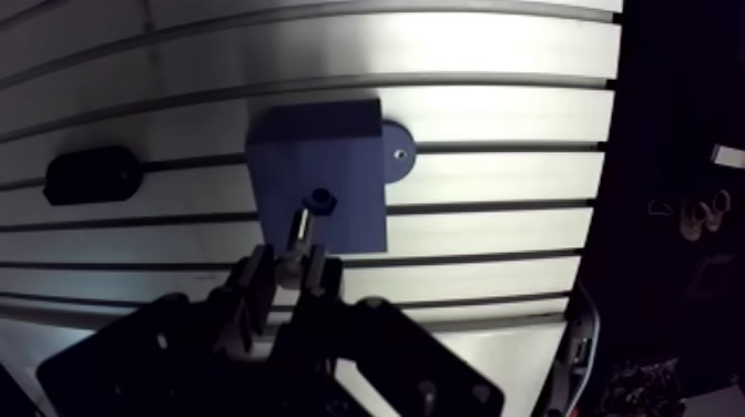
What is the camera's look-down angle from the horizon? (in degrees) 59
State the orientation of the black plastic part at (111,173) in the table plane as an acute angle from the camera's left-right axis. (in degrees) 3
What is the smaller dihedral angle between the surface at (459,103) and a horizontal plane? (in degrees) 0
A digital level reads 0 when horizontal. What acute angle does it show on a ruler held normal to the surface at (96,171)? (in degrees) 67
